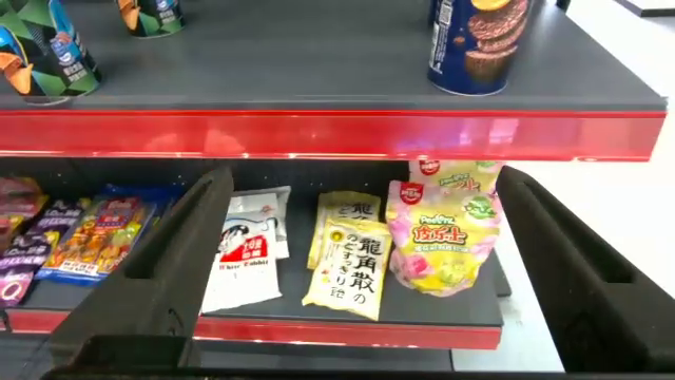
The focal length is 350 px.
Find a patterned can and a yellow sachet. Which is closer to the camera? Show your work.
Patterned can: pixel (479, 25), depth ≈ 24.5 cm
Yellow sachet: pixel (348, 278), depth ≈ 62.0 cm
Depths: 24.5 < 62.0
Closer to the camera: patterned can
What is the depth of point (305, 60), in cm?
34.2
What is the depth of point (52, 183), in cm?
82.2
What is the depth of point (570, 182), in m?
1.490
